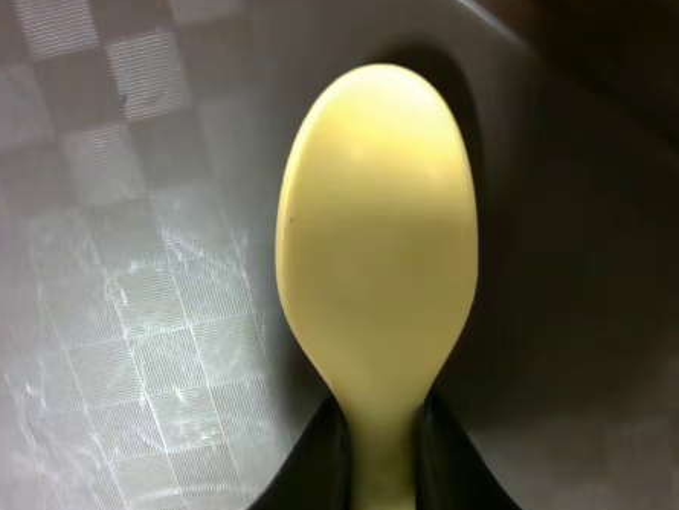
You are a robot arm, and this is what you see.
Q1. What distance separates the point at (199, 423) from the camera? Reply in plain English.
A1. The point at (199, 423) has a depth from the camera of 3.9 in.

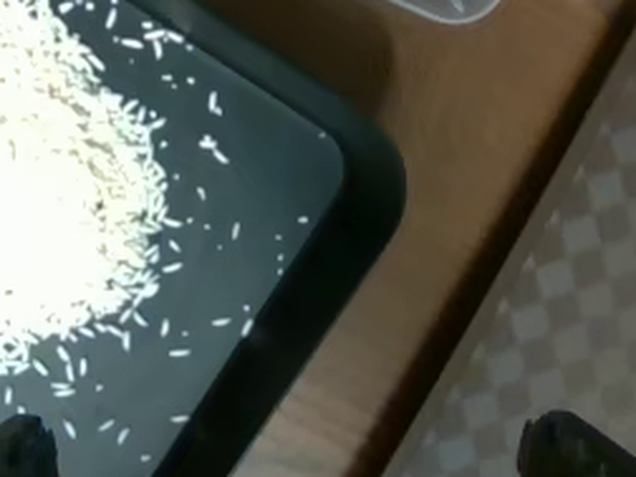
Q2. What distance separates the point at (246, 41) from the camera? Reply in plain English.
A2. The point at (246, 41) has a depth from the camera of 9.8 in.

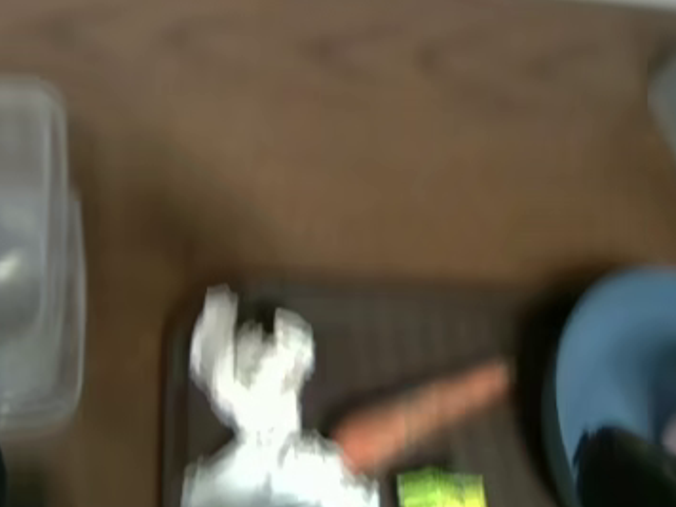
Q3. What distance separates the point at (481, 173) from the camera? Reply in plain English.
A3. The point at (481, 173) has a depth from the camera of 18.6 in.

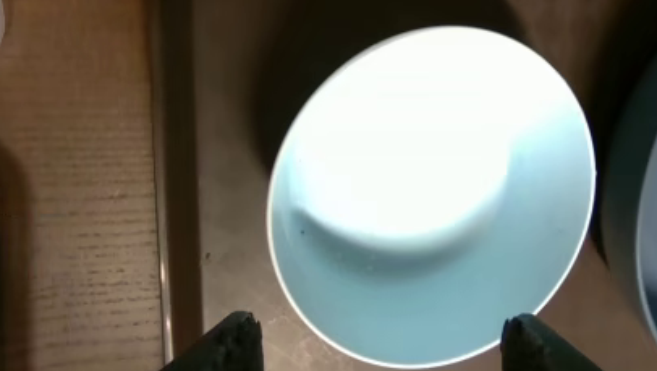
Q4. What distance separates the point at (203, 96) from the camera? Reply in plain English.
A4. The point at (203, 96) has a depth from the camera of 7.7 in.

